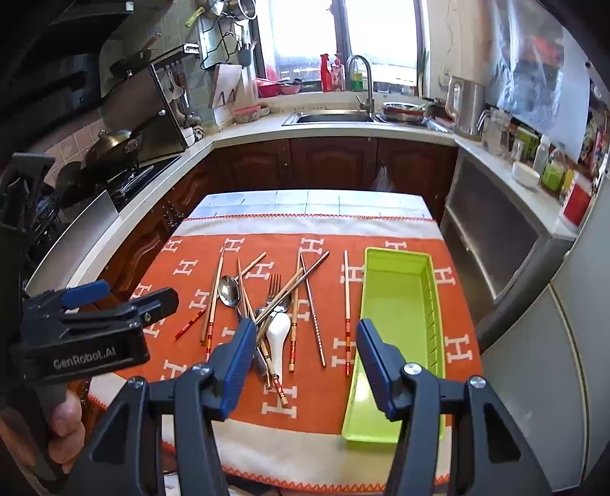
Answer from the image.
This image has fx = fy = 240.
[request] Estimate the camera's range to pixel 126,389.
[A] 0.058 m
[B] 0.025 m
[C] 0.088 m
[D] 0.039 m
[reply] [A] 0.058 m
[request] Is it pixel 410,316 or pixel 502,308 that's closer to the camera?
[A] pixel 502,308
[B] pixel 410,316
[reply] [B] pixel 410,316
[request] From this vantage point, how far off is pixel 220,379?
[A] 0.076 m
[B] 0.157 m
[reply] [A] 0.076 m
